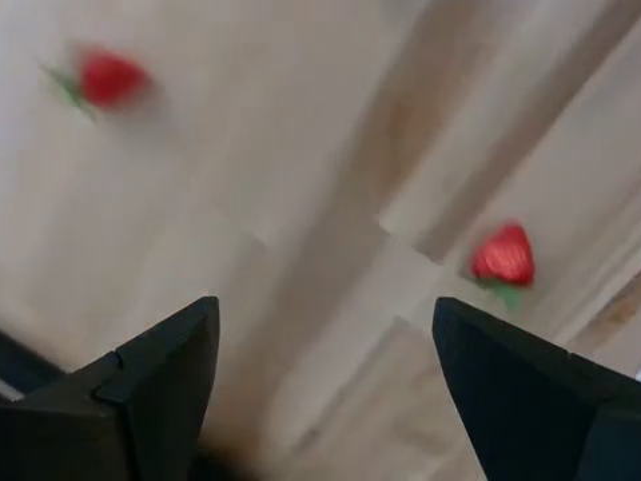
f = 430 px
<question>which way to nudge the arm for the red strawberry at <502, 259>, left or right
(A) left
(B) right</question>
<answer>(B) right</answer>
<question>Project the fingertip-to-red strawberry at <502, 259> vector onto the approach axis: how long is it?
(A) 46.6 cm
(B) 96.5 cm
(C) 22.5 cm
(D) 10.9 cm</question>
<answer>(D) 10.9 cm</answer>
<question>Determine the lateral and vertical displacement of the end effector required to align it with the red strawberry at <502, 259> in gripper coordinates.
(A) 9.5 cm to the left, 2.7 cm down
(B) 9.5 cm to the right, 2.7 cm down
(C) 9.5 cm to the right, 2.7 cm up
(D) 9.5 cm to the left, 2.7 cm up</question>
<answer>(B) 9.5 cm to the right, 2.7 cm down</answer>
